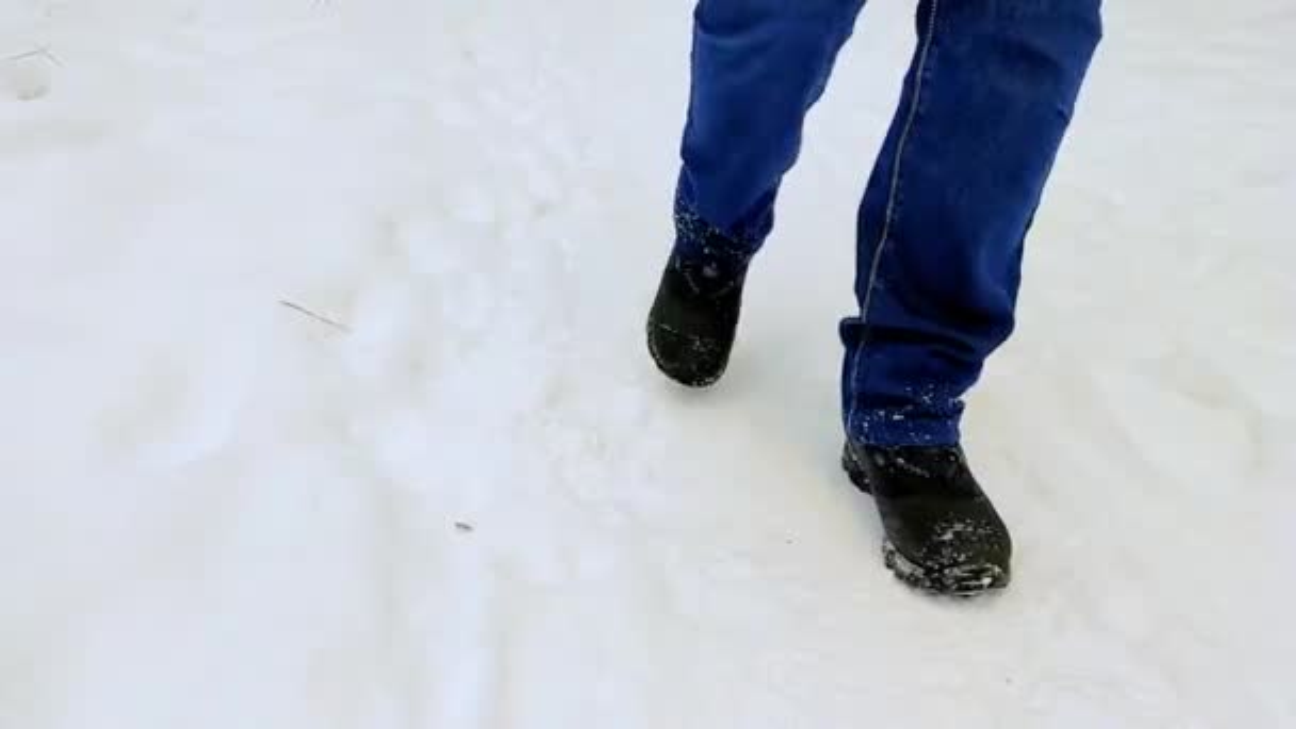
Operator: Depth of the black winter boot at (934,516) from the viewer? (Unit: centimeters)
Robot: 185.2
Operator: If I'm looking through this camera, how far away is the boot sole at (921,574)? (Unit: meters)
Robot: 1.844
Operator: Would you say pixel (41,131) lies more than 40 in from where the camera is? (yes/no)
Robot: yes
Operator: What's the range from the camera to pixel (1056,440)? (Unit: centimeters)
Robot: 208.0
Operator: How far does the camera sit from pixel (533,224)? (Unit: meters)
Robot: 2.441
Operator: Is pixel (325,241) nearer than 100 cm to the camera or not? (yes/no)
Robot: no
